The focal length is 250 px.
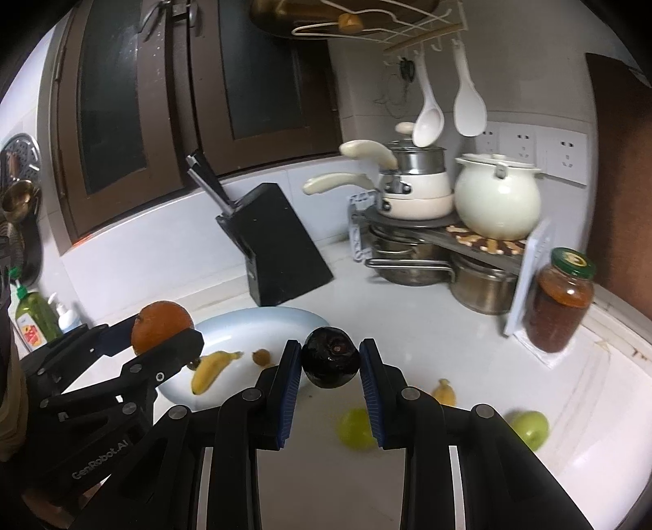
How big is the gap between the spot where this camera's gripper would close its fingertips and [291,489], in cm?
19.4

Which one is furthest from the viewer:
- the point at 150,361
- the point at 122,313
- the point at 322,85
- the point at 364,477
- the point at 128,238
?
the point at 322,85

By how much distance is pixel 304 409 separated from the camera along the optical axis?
0.284m

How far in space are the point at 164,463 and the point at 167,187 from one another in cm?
53.1

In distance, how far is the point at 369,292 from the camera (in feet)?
1.626

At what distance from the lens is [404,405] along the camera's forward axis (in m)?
0.071

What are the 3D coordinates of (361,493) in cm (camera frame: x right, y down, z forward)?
(3.2, 21.0, 18.1)

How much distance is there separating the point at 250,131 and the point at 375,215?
351 mm

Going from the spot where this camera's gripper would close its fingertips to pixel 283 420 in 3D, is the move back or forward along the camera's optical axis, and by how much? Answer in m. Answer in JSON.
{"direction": "back", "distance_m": 0.059}

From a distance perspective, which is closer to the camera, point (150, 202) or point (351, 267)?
point (150, 202)

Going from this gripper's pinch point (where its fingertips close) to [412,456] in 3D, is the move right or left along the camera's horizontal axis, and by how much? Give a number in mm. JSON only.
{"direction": "right", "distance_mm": 20}

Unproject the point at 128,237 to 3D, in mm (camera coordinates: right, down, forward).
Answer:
(-421, -90, 395)

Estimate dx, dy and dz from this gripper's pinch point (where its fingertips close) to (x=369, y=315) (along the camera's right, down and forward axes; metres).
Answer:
(0.069, 0.025, 0.303)

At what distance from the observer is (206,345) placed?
0.404 m

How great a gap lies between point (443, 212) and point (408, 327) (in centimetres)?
21.9

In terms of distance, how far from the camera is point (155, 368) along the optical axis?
95mm

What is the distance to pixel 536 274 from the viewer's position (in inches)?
10.70

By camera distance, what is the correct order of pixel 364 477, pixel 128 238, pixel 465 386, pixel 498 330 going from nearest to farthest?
1. pixel 364 477
2. pixel 465 386
3. pixel 498 330
4. pixel 128 238

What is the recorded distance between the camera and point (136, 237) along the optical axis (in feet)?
1.326

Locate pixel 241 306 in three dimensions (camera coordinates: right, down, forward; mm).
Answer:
(-187, 56, 511)

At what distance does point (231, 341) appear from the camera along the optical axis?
406mm

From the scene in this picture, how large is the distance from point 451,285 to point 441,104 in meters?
0.358

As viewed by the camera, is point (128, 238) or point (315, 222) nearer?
point (128, 238)

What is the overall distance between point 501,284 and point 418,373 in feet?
0.653

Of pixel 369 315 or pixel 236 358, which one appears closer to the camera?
pixel 236 358

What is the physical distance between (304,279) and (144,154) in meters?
0.447

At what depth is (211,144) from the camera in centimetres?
45.7
